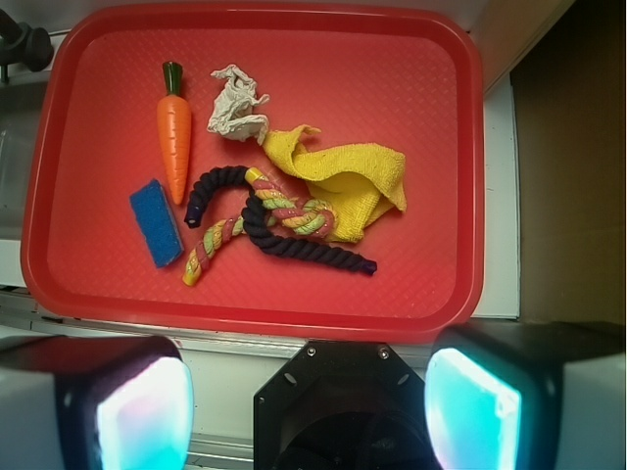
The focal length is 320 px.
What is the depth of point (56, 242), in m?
0.302
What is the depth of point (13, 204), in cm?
32.0
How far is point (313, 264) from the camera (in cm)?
28.6
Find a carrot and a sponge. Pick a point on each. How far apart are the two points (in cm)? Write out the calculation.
Carrot: at (174, 135), depth ≈ 28.7 cm
Sponge: at (155, 221), depth ≈ 28.8 cm
Gap across the image ≈ 8.0 cm
Depth gap = 28.8 - 28.7 = 0.1 cm
Total distance = √(gap across the image² + depth gap²) = √(8.0² + 0.1²) = 8.0 cm
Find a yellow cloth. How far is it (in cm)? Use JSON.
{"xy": [348, 180], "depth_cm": 26.3}
